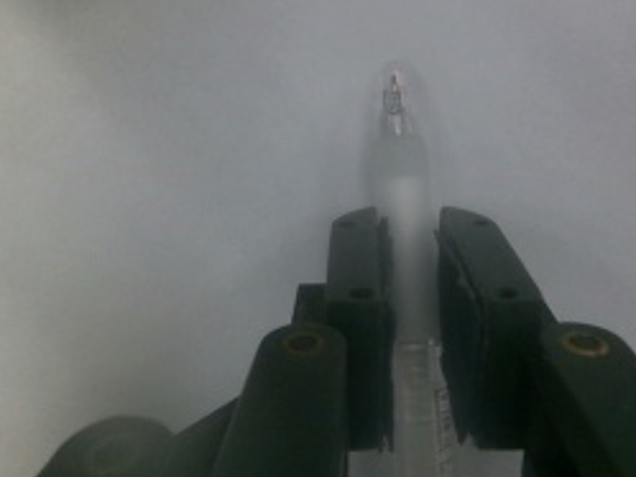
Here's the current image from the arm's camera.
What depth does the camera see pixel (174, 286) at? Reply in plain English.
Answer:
11.4 centimetres or so.
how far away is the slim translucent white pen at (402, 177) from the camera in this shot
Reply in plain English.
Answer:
Its depth is about 9.1 centimetres.
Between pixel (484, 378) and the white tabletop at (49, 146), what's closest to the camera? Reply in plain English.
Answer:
That would be pixel (484, 378).
